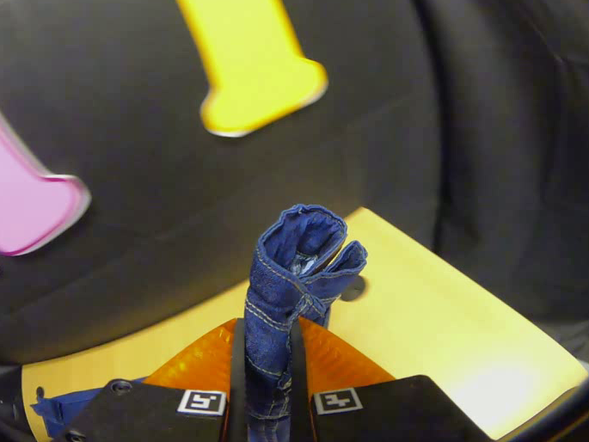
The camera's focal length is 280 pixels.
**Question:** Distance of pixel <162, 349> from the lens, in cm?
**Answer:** That's 39.6 cm.

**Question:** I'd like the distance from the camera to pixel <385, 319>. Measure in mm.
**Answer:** 357 mm from the camera.

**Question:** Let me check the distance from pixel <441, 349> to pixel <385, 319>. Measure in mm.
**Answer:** It comes to 101 mm.

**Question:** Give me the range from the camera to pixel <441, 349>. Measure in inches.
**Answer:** Close to 11.6 in.

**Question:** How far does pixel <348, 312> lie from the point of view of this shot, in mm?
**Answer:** The camera is 382 mm from pixel <348, 312>.

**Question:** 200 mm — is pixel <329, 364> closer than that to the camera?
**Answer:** yes

